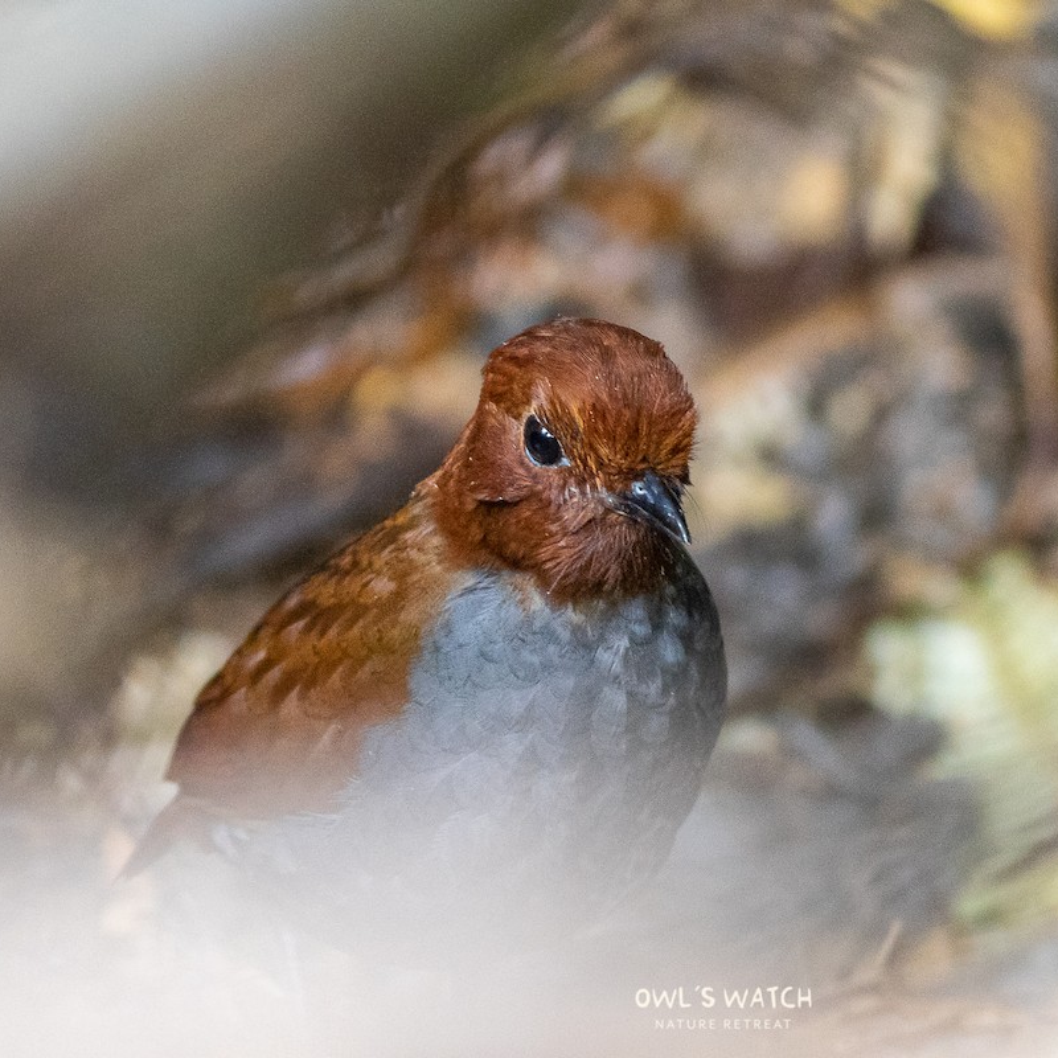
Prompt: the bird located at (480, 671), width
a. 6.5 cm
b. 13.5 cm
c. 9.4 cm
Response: a

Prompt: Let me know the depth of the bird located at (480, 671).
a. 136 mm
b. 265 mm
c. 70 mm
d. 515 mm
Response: b

